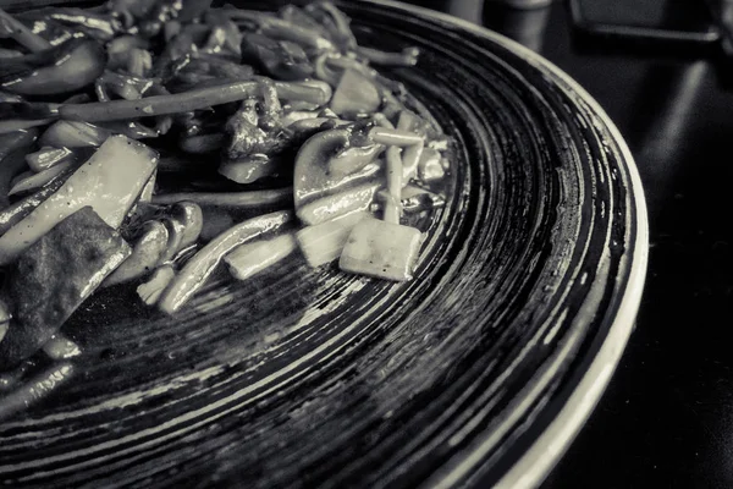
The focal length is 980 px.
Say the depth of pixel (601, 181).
Roughly 30.3 centimeters
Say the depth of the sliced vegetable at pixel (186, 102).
Roughly 30.1 centimeters
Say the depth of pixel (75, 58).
Roughly 32.6 centimeters
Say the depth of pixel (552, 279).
Roughly 26.9 centimeters
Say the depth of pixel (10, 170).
Roughly 29.4 centimeters
